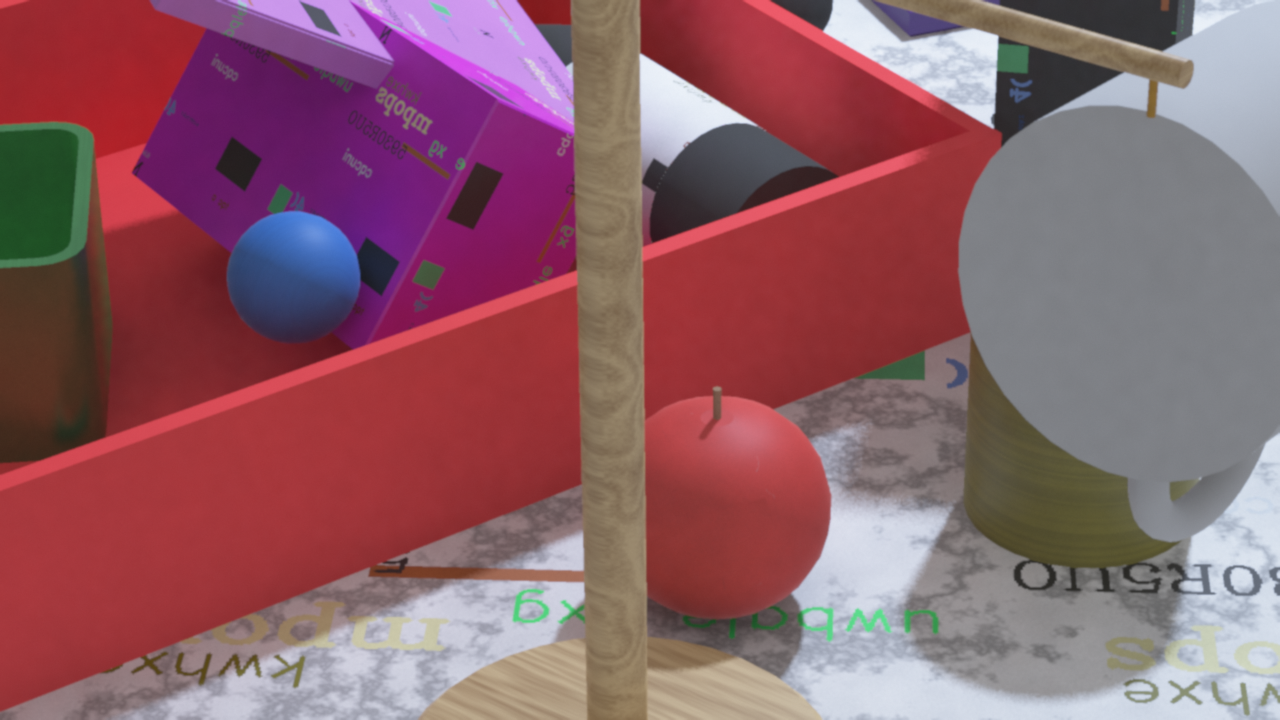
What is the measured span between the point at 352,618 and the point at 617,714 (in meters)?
0.134

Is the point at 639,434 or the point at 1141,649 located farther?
the point at 1141,649

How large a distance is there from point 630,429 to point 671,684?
0.123m

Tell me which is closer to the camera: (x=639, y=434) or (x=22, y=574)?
(x=639, y=434)

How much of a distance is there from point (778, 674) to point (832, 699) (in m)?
0.020

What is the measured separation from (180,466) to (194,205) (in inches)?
7.67

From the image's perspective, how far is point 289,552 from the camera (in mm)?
1086

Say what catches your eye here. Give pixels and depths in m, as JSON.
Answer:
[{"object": "ball", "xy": [293, 277], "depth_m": 1.118}]

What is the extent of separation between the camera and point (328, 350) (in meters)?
1.217

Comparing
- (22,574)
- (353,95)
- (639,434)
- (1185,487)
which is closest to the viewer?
(639,434)

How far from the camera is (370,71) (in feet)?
3.823

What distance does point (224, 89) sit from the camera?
4.023 ft

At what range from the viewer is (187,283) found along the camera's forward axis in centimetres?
125.8

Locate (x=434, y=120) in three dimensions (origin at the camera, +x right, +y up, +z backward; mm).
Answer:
(-67, 78, -1147)

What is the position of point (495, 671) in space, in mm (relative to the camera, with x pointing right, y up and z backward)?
(-42, -92, -1036)

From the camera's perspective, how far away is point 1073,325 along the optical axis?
32.30 inches

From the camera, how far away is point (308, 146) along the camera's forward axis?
1.187 m

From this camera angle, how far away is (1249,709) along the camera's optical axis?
1.040 meters
